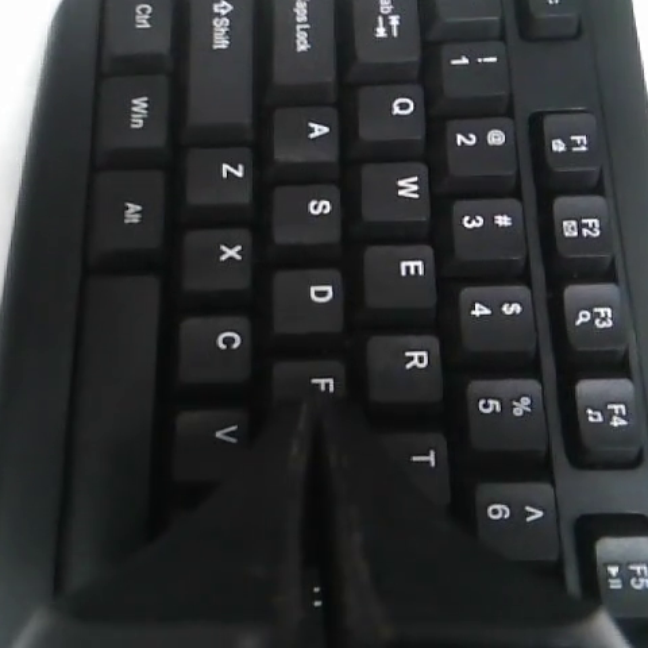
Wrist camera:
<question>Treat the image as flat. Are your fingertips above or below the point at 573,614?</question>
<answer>The fingertips appear above the point at 573,614 in the image.</answer>
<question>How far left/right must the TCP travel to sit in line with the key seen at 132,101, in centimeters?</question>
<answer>Measured sideways from the fingers, the position of the key seen at 132,101 is 4.0 cm to the left.</answer>
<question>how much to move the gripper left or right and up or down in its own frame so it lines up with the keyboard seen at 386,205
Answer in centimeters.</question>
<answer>In the gripper's frame, pointing the fingers straight at the keyboard seen at 386,205 calls for a shift of 1.6 cm to the right and 4.2 cm up.</answer>
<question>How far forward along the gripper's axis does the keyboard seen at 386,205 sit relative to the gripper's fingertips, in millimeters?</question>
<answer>Along the tool axis, the keyboard seen at 386,205 sits beyond the tool tip by 37 mm.</answer>
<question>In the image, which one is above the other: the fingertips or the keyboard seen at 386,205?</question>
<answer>The keyboard seen at 386,205 appears above the fingertips in the image.</answer>
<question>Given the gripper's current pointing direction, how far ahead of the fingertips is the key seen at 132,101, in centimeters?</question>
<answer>The gripper's remaining advance to be level with the key seen at 132,101 is 5.6 cm.</answer>
